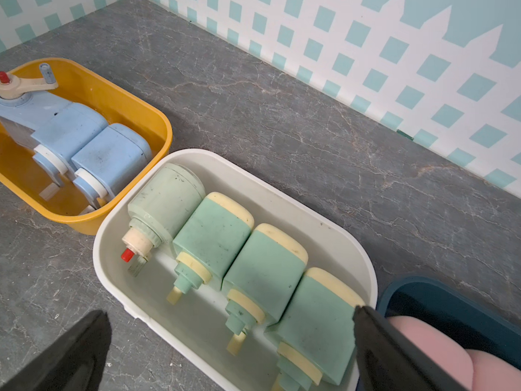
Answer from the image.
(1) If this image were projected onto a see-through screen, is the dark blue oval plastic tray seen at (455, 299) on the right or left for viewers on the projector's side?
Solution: Right.
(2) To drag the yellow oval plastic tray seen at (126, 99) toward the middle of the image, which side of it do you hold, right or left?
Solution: Right.
